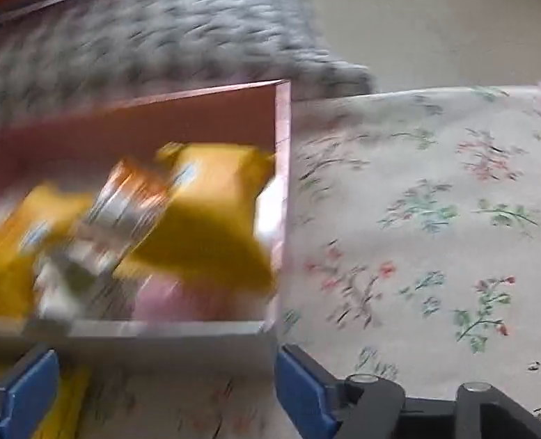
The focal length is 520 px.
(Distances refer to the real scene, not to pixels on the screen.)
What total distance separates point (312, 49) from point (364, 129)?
0.285 feet

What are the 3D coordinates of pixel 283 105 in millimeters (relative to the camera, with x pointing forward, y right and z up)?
(337, 10, 75)

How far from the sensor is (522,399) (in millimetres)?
230

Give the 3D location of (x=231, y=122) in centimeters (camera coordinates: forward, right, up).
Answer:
(37.5, -2.7, 7.1)

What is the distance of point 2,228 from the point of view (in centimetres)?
29.7

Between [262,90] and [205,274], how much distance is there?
165mm

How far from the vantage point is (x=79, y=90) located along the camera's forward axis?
0.39 meters

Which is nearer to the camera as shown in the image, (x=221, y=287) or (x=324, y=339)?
(x=221, y=287)

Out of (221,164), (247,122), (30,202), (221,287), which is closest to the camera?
(221,287)

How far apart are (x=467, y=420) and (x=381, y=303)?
205 mm

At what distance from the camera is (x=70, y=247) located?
263 millimetres

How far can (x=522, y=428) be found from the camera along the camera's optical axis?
7.8 cm

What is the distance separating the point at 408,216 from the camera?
0.32 metres

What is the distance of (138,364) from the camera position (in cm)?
25.6

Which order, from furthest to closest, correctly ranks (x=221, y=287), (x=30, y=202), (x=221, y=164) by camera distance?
(x=30, y=202), (x=221, y=164), (x=221, y=287)

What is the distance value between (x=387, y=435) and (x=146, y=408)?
8.08 inches

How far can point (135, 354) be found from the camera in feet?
0.81

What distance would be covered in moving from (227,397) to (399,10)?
3.951ft

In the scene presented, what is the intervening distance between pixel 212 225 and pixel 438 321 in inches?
5.23

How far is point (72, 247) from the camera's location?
26.4 centimetres

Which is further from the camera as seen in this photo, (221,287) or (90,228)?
(90,228)

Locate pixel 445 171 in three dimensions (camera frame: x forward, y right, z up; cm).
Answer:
(34.4, 12.2, 3.3)

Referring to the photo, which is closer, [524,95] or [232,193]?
[232,193]
